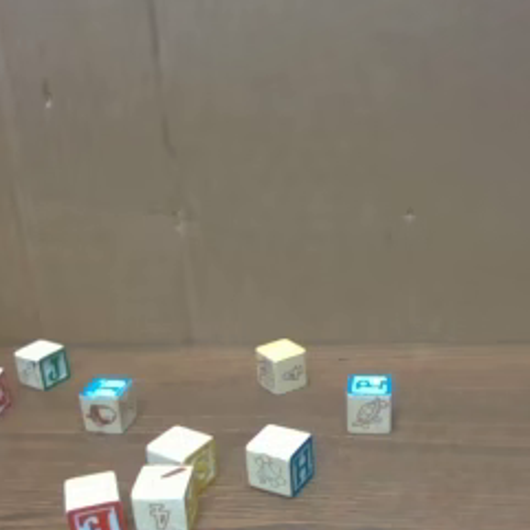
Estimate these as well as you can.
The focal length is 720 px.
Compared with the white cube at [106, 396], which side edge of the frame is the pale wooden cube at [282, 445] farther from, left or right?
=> left
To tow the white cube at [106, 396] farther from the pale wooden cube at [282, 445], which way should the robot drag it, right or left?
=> left
